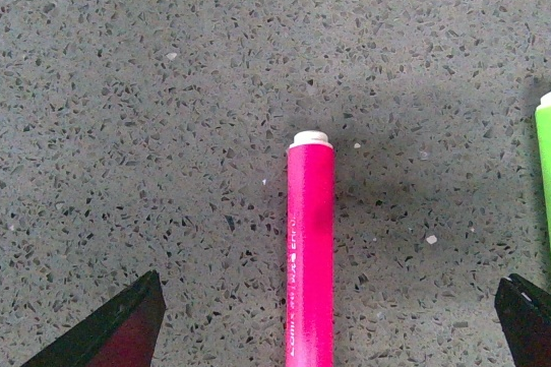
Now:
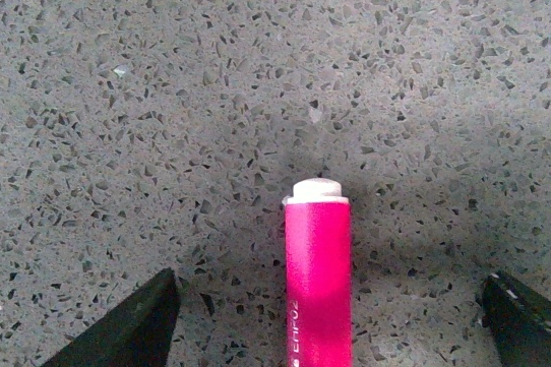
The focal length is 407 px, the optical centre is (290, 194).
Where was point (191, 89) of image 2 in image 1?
[222, 70]
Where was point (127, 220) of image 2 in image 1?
[173, 161]
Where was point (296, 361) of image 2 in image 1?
[293, 255]
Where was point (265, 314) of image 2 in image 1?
[272, 230]
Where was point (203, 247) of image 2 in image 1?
[228, 182]
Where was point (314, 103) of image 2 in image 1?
[310, 81]
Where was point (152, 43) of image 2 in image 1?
[195, 37]
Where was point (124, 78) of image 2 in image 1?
[173, 61]
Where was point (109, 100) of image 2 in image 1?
[162, 76]
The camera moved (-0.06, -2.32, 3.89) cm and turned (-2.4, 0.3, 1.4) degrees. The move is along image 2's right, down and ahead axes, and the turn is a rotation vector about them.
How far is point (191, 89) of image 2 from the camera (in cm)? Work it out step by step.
Same point in image 1: (222, 70)
Lens distortion: small
Corrected for the turn = (222, 70) rotated by (2.4, -0.3, -1.4) degrees = (216, 53)
Parallax in y = 53 − 89 = -36 px
Pixels from centre = 53 − 194 = -141 px
Depth = (focal length × move down − pixels from centre × move ahead) ÷ parallax = (407 × (-2.32) − (-141) × 3.89) ÷ (-36) = (-944.24 − (-548.49)) ÷ (-36) = -395.75 ÷ (-36) = 11.0 cm
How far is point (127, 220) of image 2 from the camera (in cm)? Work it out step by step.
Same point in image 1: (173, 161)
Lens distortion: small
Corrected for the turn = (173, 161) rotated by (2.4, -0.3, -1.4) degrees = (169, 147)
Parallax in y = 147 − 220 = -73 px
Pixels from centre = 147 − 194 = -47 px
Depth = (focal length × move down − pixels from centre × move ahead) ÷ parallax = (407 × (-2.32) − (-47) × 3.89) ÷ (-73) = (-944.24 − (-182.83)) ÷ (-73) = -761.41 ÷ (-73) = 10.4 cm
